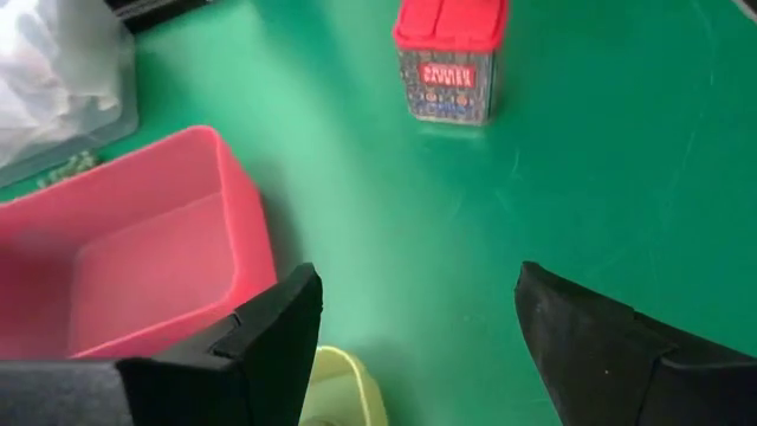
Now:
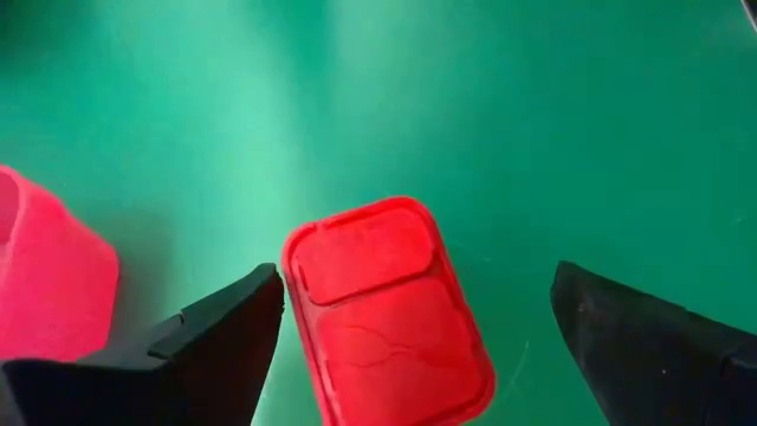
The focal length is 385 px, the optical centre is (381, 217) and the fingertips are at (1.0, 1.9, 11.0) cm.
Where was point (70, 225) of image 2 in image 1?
[237, 167]
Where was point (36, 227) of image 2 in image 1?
[228, 174]
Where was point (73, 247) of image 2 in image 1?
[242, 192]
